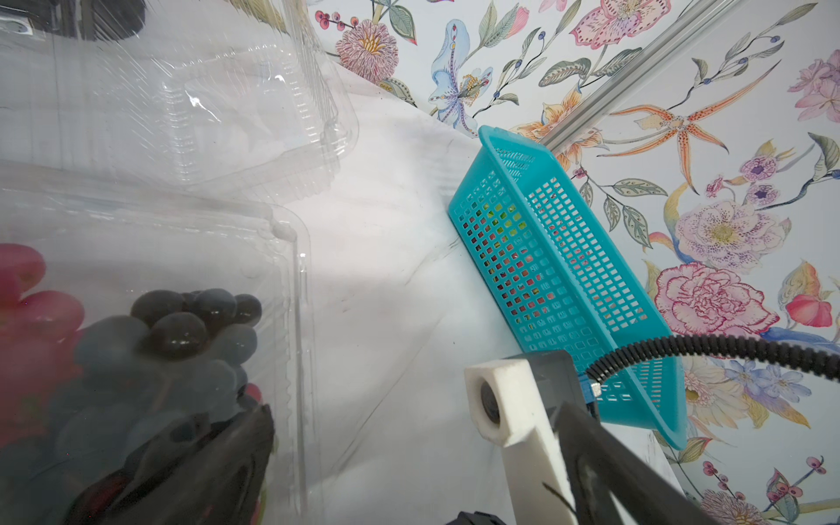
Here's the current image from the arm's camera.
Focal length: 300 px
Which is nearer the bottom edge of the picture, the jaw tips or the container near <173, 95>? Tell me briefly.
The jaw tips are closer to the bottom edge than the container near <173, 95>.

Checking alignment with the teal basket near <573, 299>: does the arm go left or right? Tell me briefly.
Easy: right.

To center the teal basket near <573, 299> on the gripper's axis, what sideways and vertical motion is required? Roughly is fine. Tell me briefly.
Go 0.15 meters right and 0.07 meters down.

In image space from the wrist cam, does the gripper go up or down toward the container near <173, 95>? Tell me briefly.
Direction: up.

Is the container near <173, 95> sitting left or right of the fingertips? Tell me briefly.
The container near <173, 95>? left.

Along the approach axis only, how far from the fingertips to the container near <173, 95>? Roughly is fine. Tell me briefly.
The container near <173, 95>: 0.19 meters.

